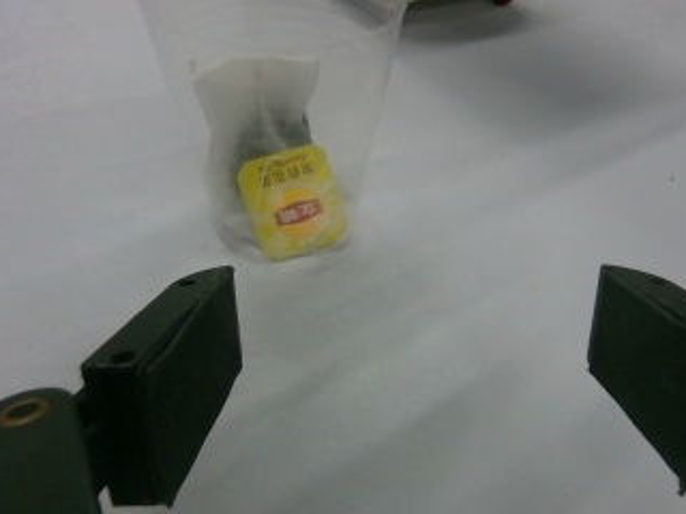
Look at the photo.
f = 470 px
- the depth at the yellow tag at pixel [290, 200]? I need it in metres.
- The camera is 0.147 metres from the yellow tag at pixel [290, 200].
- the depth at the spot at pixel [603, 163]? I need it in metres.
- The camera is 0.199 metres from the spot at pixel [603, 163].
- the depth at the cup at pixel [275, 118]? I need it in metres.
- The camera is 0.142 metres from the cup at pixel [275, 118].
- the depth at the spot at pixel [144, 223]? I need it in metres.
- The camera is 0.161 metres from the spot at pixel [144, 223].
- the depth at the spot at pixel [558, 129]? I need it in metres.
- The camera is 0.213 metres from the spot at pixel [558, 129].
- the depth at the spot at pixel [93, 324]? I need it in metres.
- The camera is 0.137 metres from the spot at pixel [93, 324].
